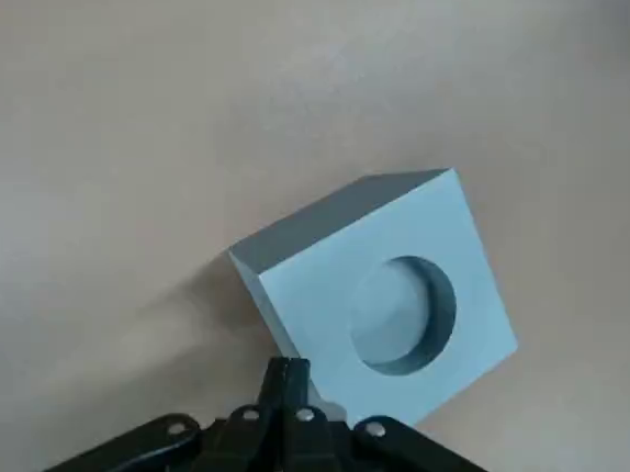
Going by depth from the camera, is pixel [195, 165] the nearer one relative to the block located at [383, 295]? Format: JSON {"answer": false}
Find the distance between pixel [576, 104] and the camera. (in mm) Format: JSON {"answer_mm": 280}
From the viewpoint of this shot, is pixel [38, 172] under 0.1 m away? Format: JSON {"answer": false}
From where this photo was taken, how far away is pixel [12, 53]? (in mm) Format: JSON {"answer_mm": 184}
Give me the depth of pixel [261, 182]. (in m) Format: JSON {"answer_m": 0.223}
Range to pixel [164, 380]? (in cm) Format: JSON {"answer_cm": 21.9}
